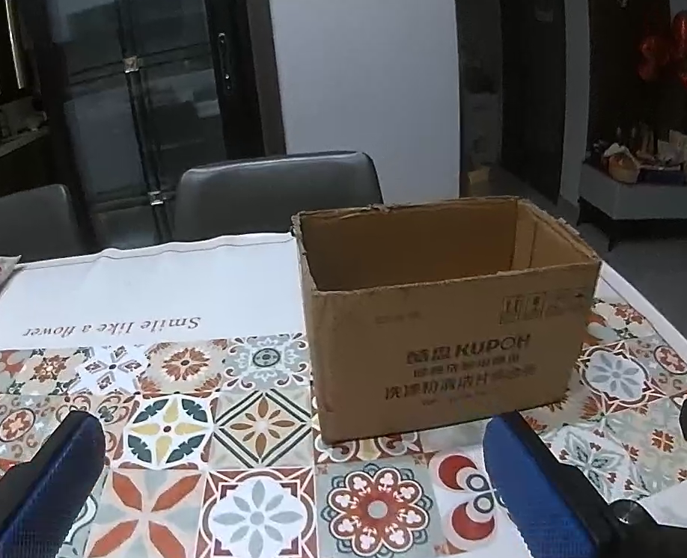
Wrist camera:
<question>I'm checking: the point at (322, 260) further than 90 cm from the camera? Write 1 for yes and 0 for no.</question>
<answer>0</answer>
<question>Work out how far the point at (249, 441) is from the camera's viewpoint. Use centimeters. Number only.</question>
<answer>38.4</answer>
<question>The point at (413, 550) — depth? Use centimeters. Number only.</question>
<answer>28.6</answer>
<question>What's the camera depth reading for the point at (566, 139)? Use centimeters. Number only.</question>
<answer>259.9</answer>
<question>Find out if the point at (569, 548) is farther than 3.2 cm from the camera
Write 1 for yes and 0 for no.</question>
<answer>1</answer>
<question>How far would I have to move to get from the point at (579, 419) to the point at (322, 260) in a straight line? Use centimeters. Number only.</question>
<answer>29.5</answer>
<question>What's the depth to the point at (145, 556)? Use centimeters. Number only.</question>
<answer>27.5</answer>
